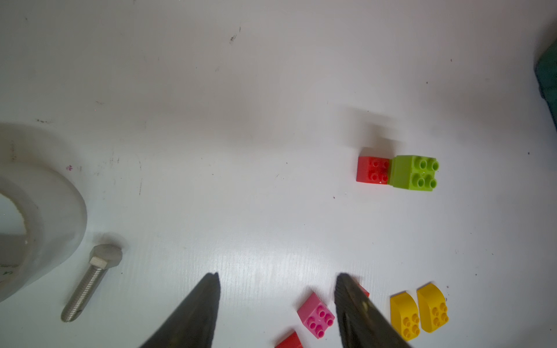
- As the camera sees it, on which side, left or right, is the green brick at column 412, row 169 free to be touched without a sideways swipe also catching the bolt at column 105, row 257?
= right
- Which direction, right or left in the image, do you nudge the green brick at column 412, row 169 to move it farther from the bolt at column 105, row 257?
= right
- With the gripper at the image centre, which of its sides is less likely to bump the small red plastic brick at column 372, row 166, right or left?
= left
